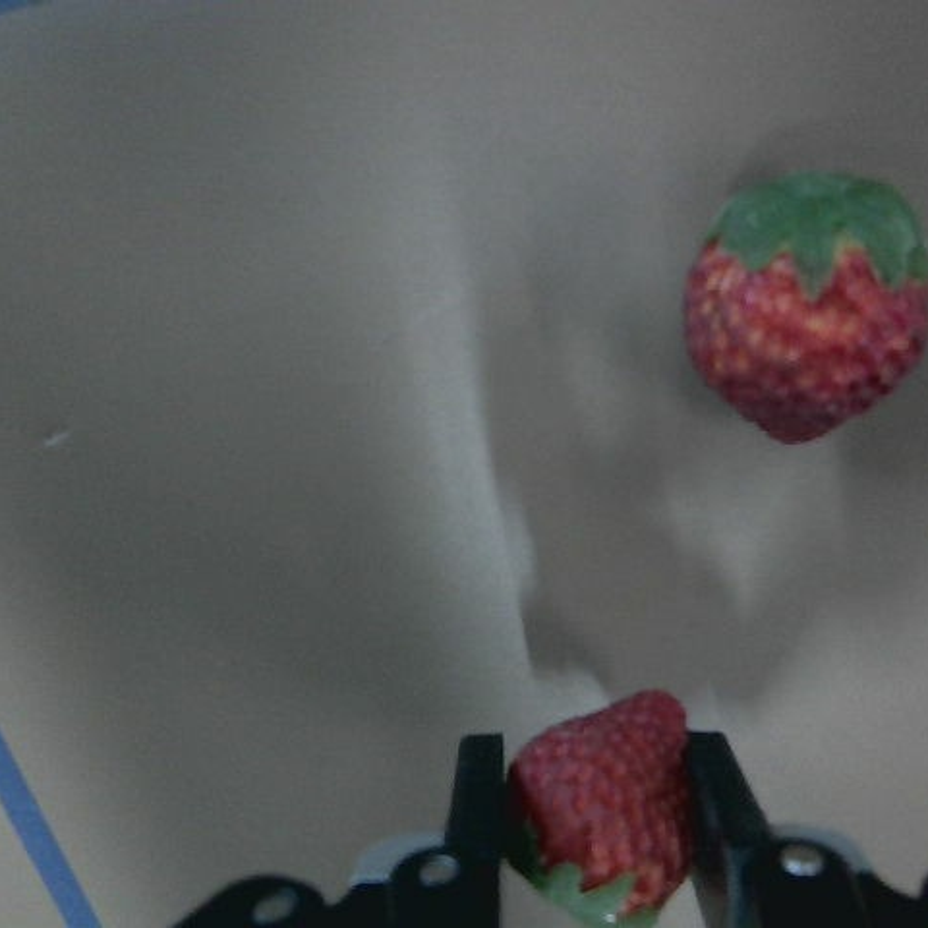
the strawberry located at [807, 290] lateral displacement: right 22 mm
